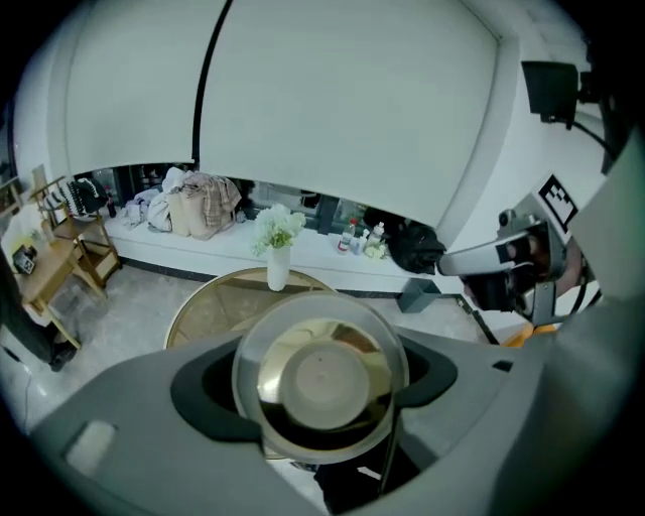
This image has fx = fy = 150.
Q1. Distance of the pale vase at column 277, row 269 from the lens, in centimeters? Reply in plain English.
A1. In this image, the depth of the pale vase at column 277, row 269 is roughly 47.5 cm.

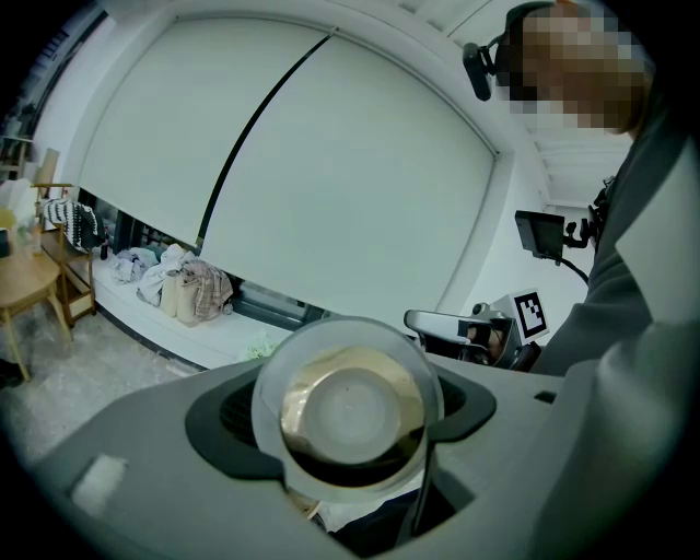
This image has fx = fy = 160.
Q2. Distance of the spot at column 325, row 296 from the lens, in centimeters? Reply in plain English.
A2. In this image, the depth of the spot at column 325, row 296 is roughly 106.3 cm.

